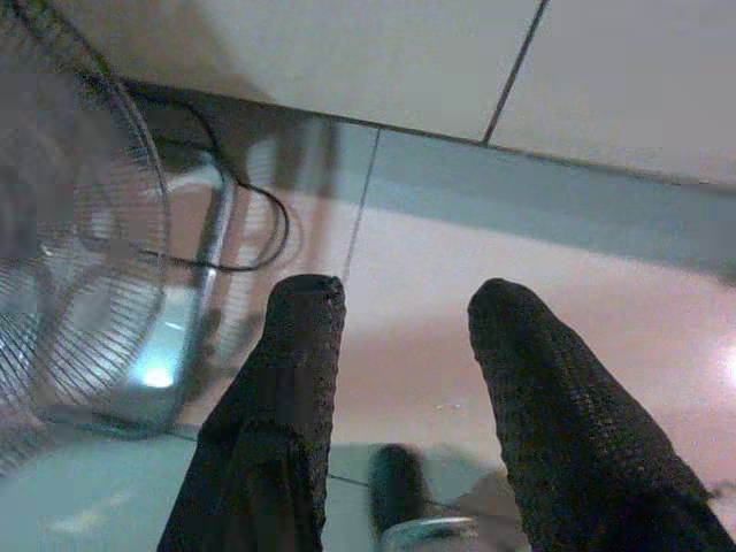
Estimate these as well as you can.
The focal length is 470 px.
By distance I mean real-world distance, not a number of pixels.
Input: What's the distance between the point at (713, 97) and the point at (584, 349)?
Output: The point at (584, 349) lies at a distance from the point at (713, 97) of about 0.417 metres.
Input: Let me know the depth of the point at (477, 336).
Output: The distance between the lens and the point at (477, 336) is 0.102 metres.
Input: Camera distance of the point at (245, 79)?
Output: Seen from the camera, the point at (245, 79) lies at a depth of 0.534 metres.
Input: When you look at this picture and think about how far things are from the camera, which would you say is nearer, the point at (687, 104) or the point at (293, 261)?
Output: The nearer to the camera, of the point at (687, 104) and the point at (293, 261), is the point at (687, 104).
